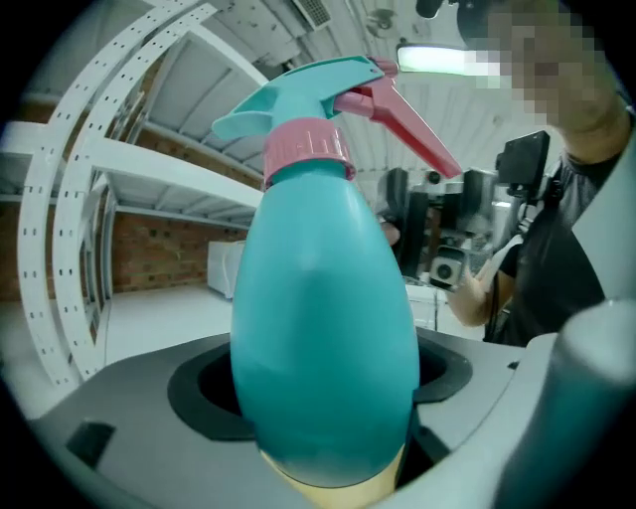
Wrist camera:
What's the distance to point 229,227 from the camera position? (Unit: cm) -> 99.5 centimeters
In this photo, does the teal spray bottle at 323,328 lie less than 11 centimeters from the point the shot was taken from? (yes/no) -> Yes
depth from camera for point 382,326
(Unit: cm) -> 5.1 centimeters
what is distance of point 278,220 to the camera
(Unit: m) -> 0.064 meters
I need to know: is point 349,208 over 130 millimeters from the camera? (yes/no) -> No
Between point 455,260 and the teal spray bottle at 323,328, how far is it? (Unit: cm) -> 17.1 centimeters
